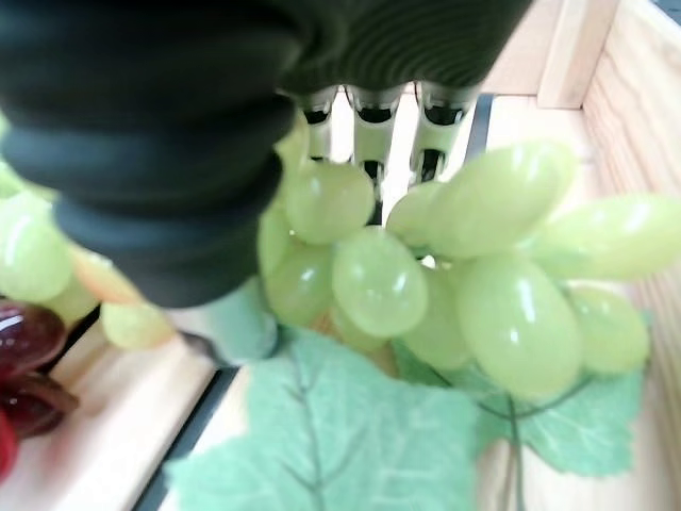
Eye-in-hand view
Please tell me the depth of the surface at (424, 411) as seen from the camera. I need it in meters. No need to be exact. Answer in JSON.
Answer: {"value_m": 0.13}
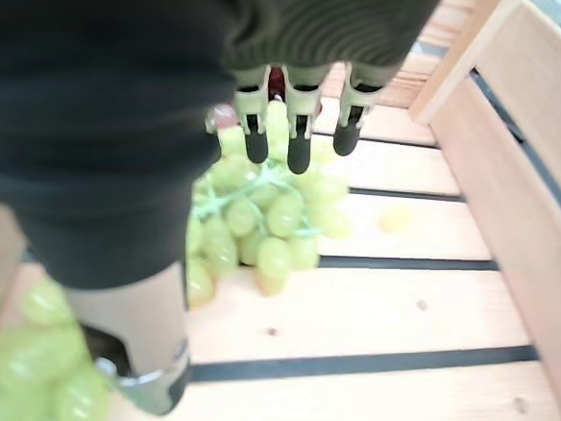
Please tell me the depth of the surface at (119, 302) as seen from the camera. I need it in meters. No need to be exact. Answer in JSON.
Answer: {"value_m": 0.06}
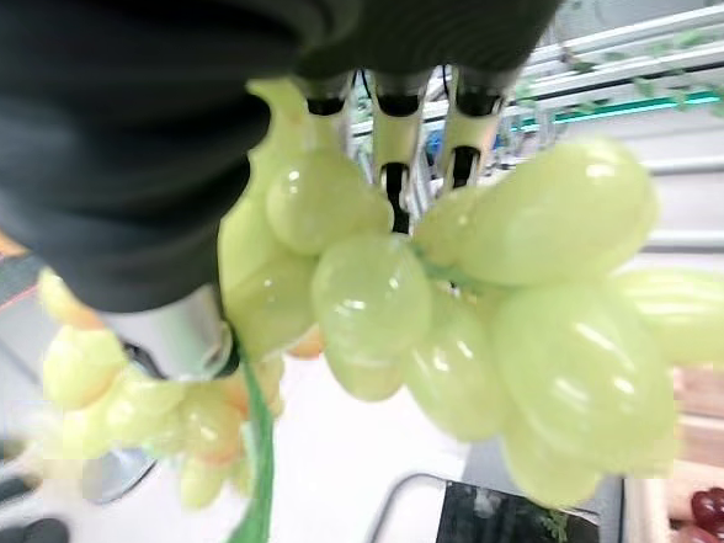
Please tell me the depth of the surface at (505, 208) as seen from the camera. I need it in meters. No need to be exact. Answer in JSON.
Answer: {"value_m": 0.10}
